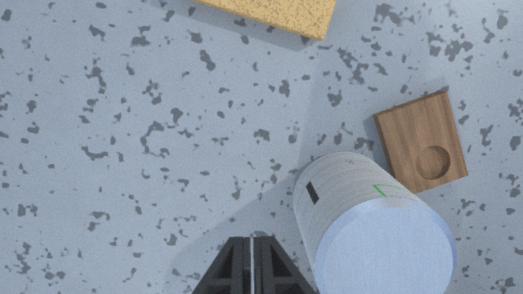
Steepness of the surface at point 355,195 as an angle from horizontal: 90°
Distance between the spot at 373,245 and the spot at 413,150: 0.118 m
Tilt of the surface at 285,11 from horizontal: 0°
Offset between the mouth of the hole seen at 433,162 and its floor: 0.005 m
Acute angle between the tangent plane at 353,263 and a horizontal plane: 0°
